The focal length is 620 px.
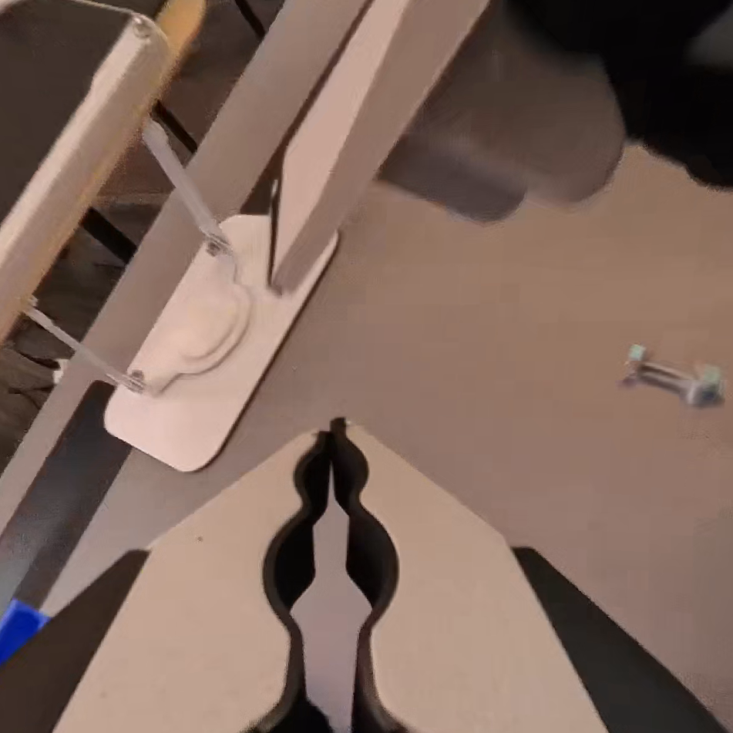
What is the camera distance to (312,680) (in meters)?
0.307

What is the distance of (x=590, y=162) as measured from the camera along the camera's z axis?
0.472 ft

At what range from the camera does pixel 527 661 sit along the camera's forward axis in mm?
71

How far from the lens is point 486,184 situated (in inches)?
7.28

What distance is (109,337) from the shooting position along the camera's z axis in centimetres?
62.1

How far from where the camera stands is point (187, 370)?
50.5 centimetres

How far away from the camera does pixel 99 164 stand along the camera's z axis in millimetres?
397

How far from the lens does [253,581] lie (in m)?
0.083
